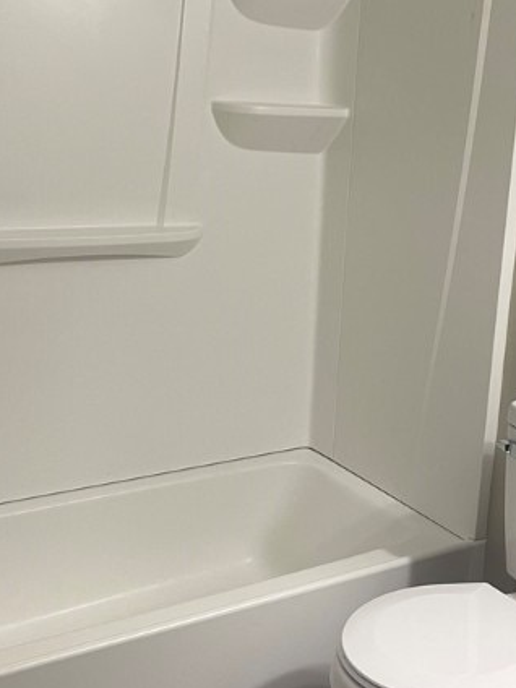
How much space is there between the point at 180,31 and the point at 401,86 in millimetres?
589

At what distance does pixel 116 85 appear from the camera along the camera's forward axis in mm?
2442

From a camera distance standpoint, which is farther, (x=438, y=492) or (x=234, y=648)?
(x=438, y=492)

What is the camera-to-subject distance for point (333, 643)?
229 centimetres

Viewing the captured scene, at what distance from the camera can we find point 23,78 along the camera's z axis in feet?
7.61

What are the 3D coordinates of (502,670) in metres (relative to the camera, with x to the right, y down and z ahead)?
(0.44, 0.59, 1.77)

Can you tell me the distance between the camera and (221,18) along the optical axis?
2.54 m

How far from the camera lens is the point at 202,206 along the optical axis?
265 centimetres

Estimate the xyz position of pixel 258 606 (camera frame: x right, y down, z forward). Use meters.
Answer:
(0.00, 0.57, 2.13)

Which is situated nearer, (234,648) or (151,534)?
(234,648)

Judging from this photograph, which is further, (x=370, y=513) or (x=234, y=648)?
(x=370, y=513)

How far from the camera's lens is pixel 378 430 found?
2.71 m

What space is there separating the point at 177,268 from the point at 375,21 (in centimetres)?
85

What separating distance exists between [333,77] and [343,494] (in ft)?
3.87

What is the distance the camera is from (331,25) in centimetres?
270

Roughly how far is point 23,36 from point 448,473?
4.90 feet

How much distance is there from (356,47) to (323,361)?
0.91 metres

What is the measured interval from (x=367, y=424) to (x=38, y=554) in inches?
37.6

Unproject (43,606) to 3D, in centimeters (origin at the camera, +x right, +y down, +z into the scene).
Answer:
(-55, 67, 253)

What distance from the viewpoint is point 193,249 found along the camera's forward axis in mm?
2665

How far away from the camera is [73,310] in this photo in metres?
2.53
